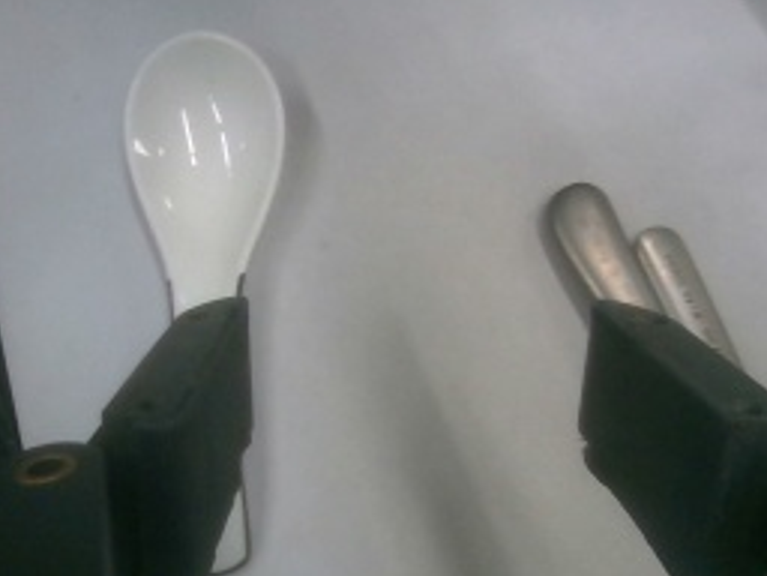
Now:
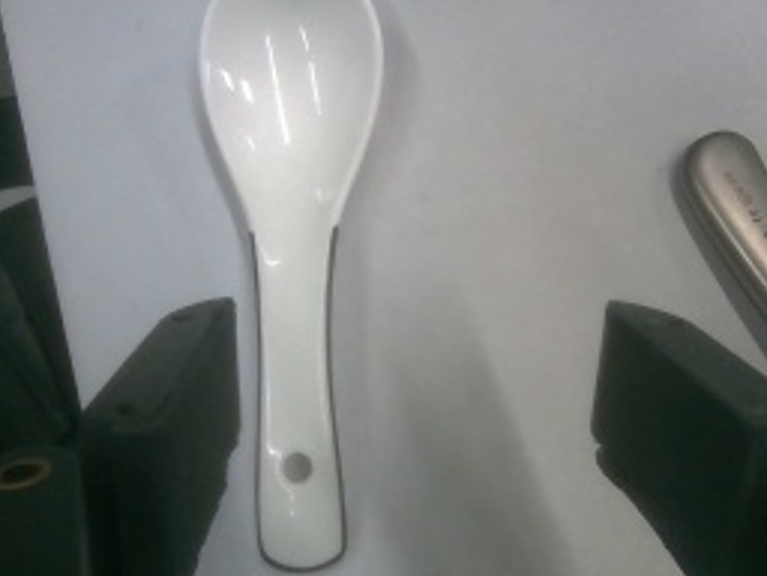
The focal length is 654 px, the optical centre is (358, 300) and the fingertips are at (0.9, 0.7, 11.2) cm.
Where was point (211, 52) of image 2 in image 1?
[134, 122]
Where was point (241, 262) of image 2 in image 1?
[162, 305]
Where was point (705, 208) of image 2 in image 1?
[564, 249]
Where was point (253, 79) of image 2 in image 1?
[171, 145]
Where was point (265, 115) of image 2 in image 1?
[182, 176]
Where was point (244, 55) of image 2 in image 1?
[163, 125]
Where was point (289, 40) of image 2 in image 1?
[202, 112]
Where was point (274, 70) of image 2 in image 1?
[189, 137]
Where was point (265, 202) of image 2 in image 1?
[181, 251]
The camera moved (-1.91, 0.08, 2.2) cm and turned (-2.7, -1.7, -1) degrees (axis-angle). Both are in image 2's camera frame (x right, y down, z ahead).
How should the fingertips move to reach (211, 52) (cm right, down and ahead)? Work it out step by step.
Same point in image 1: (134, 122)
Lens distortion: small
Without the rotation = (134, 122) rotated by (2.7, 1.7, 1) degrees = (156, 87)
Disparity in x = 156 - 211 = -55 px
Pixels from centre = 156 - 358 = -202 px
Depth = (focal length * move right - pixels from centre * move ahead) / disparity = (654 * (-1.91) - (-202) * 2.2) / (-55) = (-1249.14 - (-444.4)) / (-55) = -804.74 / (-55) = 14.6 cm
Right of the camera = (x - centre x) * depth / focal length = (211 - 358) * 14.6 / 654 = -3.3 cm
Down from the camera = (y - centre y) * depth / focal length = (52 - 300) * 14.6 / 654 = -5.5 cm
Offset = (right, down, depth) - fingertips = (-3.3, -5.5, 14.6) - (0.9, 0.7, 11.2) = (-4.2, -6.2, 3.4) cm
Between the fingers? no
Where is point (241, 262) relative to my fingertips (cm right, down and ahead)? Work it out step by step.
Same point in image 1: (162, 305)
Lens distortion: small
Without the rotation = (162, 305) rotated by (2.7, 1.7, 1) degrees = (183, 271)
Disparity in x = 183 - 241 = -58 px
Pixels from centre = 183 - 358 = -175 px
Depth = (focal length * move right - pixels from centre * move ahead) / disparity = (654 * (-1.91) - (-175) * 2.2) / (-58) = (-1249.14 - (-385)) / (-58) = -864.14 / (-58) = 14.9 cm
Right of the camera = (x - centre x) * depth / focal length = (241 - 358) * 14.9 / 654 = -2.7 cm
Down from the camera = (y - centre y) * depth / focal length = (262 - 300) * 14.9 / 654 = -0.9 cm
Offset = (right, down, depth) - fingertips = (-2.7, -0.9, 14.9) - (0.9, 0.7, 11.2) = (-3.6, -1.6, 3.7) cm
Between the fingers? no
